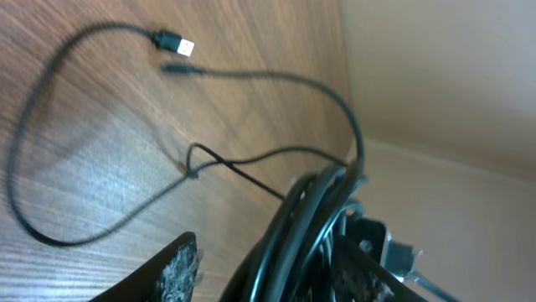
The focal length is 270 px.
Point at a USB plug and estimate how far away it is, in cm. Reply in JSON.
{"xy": [172, 41], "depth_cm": 22.6}
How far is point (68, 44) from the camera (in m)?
0.170
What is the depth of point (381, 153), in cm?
84.2
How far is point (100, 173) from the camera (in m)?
0.211
